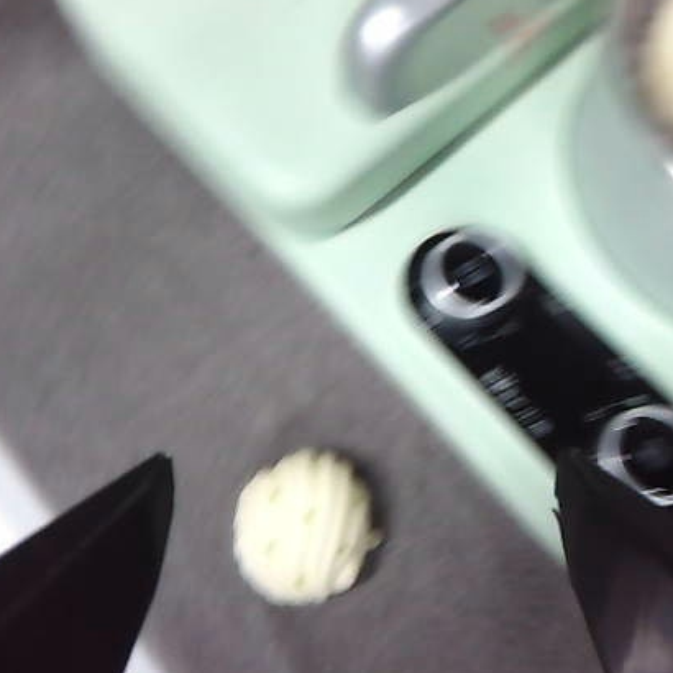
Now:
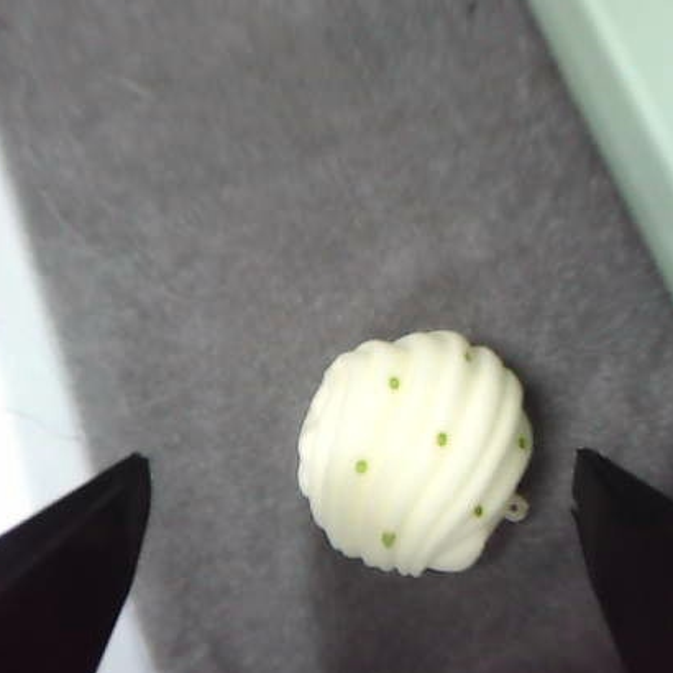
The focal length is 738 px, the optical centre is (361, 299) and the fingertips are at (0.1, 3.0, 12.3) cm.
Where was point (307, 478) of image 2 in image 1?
[244, 568]
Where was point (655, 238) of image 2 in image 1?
[381, 373]
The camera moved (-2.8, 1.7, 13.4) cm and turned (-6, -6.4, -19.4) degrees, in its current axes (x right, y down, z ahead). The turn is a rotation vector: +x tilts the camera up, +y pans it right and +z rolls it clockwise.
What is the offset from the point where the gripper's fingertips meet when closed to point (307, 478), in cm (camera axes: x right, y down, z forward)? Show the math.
Match in image 1: (244, 568)
Lens distortion: small
Corrected for the turn = (244, 568) rotated by (6, 6.4, 19.4) degrees = (262, 443)
Shift in x = 262 - 307 = -45 px
Pixels from centre = 262 - 361 = -99 px
Depth = (focal length * move right - pixels from centre * move ahead) / shift = (738 * (-2.8) - (-99) * 13.4) / (-45) = (-2066.4 - (-1326.6)) / (-45) = -739.8 / (-45) = 16.4 cm
Right of the camera = (x - centre x) * depth / focal length = (307 - 361) * 16.4 / 738 = -1.2 cm
Down from the camera = (y - centre y) * depth / focal length = (478 - 299) * 16.4 / 738 = 4.0 cm
From the fingertips = (right, down, depth) - fingertips = (-1.2, 4.0, 16.4) - (0.1, 3.0, 12.3) = (-1.3, 1.0, 4.1) cm
If I closed now, would that point be between the fingertips? no
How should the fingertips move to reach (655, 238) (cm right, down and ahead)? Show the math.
Match in image 1: (381, 373)
Lens distortion: small
Corrected for the turn = (381, 373) rotated by (6, 6.4, 19.4) degrees = (449, 313)
Shift in x = 449 - 655 = -206 px
Pixels from centre = 449 - 361 = 88 px
Depth = (focal length * move right - pixels from centre * move ahead) / shift = (738 * (-2.8) - 88 * 13.4) / (-206) = (-2066.4 - 1179.2) / (-206) = -3245.6 / (-206) = 15.8 cm
Right of the camera = (x - centre x) * depth / focal length = (655 - 361) * 15.8 / 738 = 6.3 cm
Down from the camera = (y - centre y) * depth / focal length = (238 - 299) * 15.8 / 738 = -1.3 cm
From the fingertips = (right, down, depth) - fingertips = (6.3, -1.3, 15.8) - (0.1, 3.0, 12.3) = (6.2, -4.3, 3.5) cm
If I closed now, would that point be between the fingertips? no
